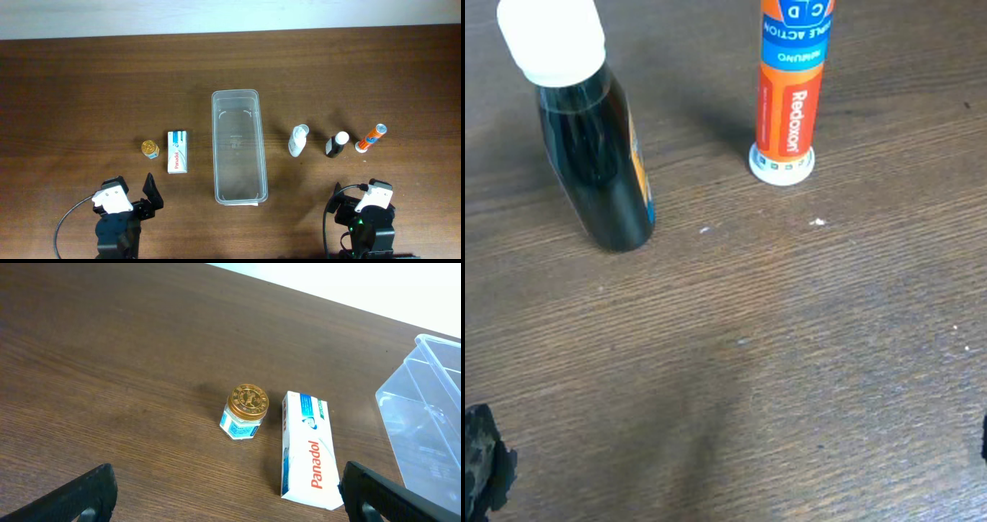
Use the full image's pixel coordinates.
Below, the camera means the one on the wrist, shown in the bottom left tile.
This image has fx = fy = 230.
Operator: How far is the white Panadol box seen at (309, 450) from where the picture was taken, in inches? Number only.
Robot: 9.0
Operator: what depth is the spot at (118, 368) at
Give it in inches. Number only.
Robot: 11.2
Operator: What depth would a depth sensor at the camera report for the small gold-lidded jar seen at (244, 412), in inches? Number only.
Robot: 8.5
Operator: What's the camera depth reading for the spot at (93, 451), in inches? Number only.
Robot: 8.4
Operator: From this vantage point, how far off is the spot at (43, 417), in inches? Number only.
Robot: 8.9
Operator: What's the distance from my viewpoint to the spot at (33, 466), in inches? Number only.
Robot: 7.7
